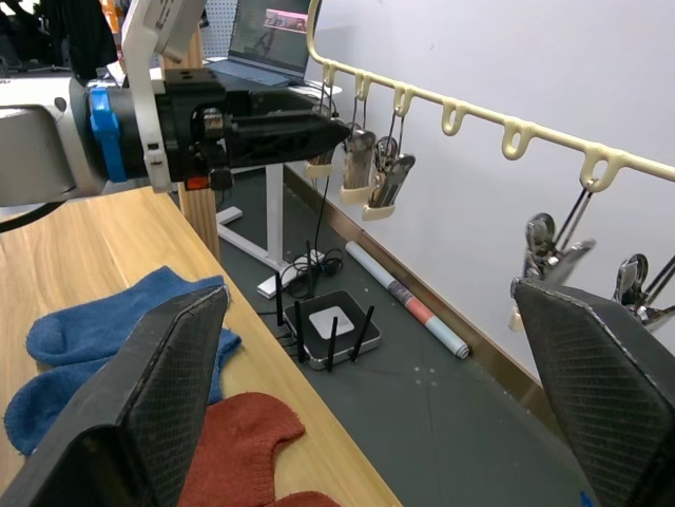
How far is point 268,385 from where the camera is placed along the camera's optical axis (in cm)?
34.0

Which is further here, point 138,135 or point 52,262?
point 52,262

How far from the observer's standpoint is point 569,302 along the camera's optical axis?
3.26 inches

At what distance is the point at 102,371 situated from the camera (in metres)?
0.07

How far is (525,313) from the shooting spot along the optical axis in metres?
0.10

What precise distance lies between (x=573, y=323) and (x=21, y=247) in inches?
22.82

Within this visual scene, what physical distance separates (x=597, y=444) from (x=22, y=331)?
46.1 centimetres

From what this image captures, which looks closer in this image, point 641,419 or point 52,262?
point 641,419

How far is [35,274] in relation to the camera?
17.48 inches

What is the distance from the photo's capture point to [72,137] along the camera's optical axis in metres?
0.20

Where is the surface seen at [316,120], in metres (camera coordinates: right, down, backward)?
(-0.012, -0.072, -0.228)

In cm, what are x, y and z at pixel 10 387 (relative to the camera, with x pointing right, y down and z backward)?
(-26.8, 11.2, -33.1)

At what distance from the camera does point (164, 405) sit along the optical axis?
0.07m

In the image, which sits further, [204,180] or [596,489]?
[204,180]

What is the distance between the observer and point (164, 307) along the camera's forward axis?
8.4 centimetres

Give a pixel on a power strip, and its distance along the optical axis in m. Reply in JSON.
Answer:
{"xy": [278, 280], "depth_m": 1.225}

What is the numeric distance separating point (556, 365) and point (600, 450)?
0.02 meters

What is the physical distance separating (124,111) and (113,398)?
0.18 m
